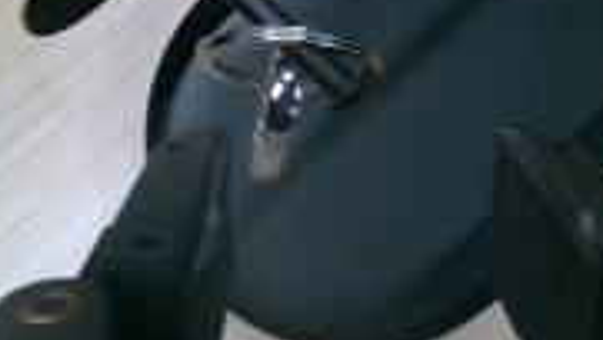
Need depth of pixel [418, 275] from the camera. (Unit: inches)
~11.2 in.

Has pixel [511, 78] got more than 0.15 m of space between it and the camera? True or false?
True.

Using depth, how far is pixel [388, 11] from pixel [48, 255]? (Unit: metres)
~0.164 m.

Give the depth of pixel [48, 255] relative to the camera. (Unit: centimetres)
~27.8 cm.

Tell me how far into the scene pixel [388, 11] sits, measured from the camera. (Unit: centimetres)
~29.0 cm.

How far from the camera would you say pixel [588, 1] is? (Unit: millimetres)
~295 mm.

